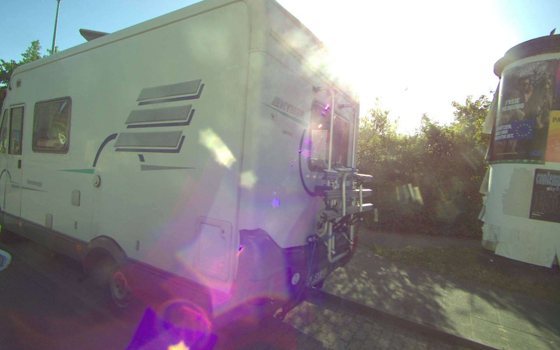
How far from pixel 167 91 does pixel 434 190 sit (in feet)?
31.1

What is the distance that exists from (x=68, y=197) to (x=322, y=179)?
274 cm

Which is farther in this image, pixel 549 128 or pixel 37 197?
pixel 549 128

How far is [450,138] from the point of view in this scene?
10.3 meters

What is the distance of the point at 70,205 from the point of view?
311 cm

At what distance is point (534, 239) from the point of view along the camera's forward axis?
16.2 feet

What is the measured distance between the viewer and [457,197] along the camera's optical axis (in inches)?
360

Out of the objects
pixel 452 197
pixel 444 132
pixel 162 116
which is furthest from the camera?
pixel 444 132

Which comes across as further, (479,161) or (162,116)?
(479,161)

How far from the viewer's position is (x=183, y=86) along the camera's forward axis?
2.19 m

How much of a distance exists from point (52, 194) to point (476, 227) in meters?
10.4

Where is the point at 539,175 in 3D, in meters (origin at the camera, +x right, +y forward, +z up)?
(4.43, 4.94, 0.12)

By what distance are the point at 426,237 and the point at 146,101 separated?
8.25 m

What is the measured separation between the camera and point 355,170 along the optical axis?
2915mm

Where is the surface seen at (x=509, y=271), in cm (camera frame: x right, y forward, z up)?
(403, 510, -151)

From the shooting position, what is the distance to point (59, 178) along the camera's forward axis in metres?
3.25

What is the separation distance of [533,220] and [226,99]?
5684mm

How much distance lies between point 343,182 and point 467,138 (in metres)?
10.0

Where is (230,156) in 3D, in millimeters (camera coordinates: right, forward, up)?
(-347, 1972, 173)

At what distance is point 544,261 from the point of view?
486 cm

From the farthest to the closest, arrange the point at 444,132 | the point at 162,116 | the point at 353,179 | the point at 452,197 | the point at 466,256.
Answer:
the point at 444,132
the point at 452,197
the point at 466,256
the point at 353,179
the point at 162,116

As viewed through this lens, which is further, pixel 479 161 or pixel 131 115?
pixel 479 161

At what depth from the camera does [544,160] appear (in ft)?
16.1
